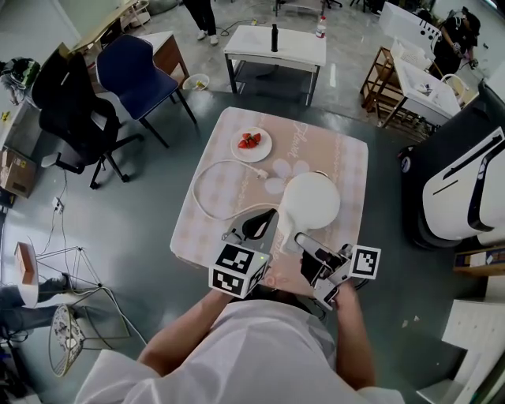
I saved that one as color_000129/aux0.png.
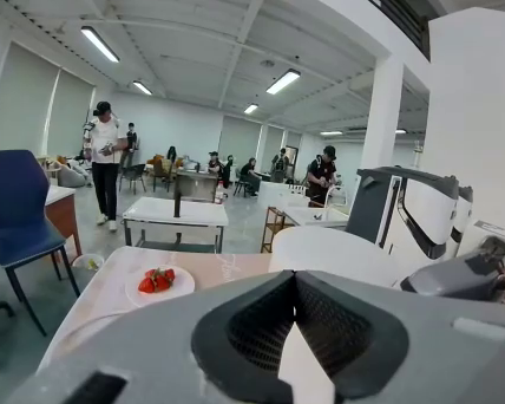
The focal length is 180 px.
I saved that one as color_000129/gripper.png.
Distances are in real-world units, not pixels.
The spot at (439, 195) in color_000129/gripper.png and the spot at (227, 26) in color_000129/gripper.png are 10 ft apart.
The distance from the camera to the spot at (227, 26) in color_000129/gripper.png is 6 ft.
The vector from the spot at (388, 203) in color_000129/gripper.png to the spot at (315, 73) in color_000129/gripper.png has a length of 8 ft.
